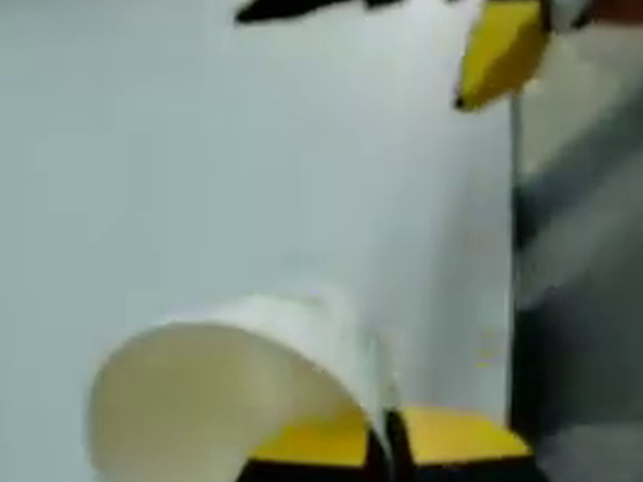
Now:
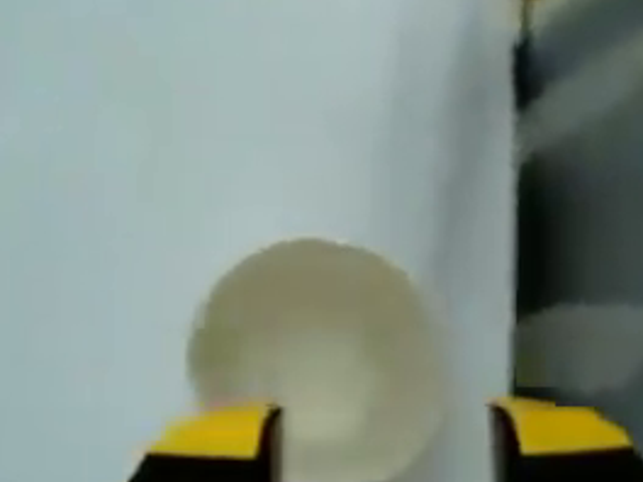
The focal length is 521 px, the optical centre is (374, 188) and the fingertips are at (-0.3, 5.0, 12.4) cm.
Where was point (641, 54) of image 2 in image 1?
[624, 188]
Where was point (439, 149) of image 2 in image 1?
[439, 272]
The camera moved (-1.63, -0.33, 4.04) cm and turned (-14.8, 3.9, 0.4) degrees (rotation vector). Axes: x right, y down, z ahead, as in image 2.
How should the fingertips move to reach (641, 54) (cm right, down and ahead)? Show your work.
In image 1: (624, 188)
Lens distortion: too large to triangulate
Depth: about 28.0 cm
Right of the camera: about 16.3 cm
Down from the camera: about -8.1 cm
From the fingertips = (right, down, depth) - fingertips = (16.3, -8.1, 28.0) - (-0.3, 5.0, 12.4) = (16.6, -13.1, 15.6) cm
Between the fingers? no
